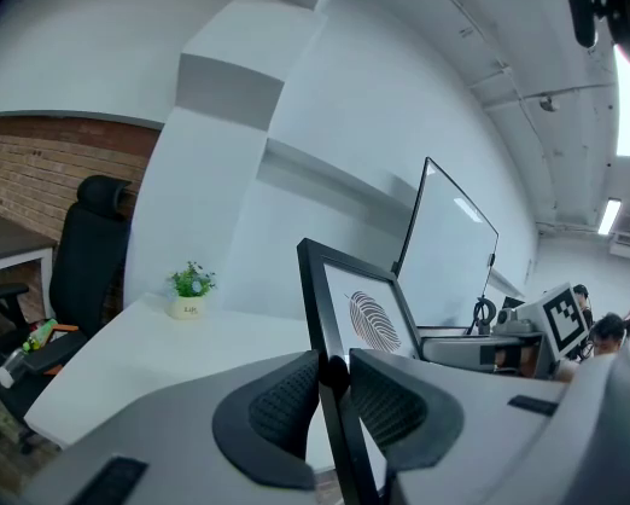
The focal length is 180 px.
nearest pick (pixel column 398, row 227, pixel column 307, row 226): Pixel column 307, row 226
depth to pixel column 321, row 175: 935 millimeters
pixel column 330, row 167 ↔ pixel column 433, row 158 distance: 795 millimeters
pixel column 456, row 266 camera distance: 989 millimeters
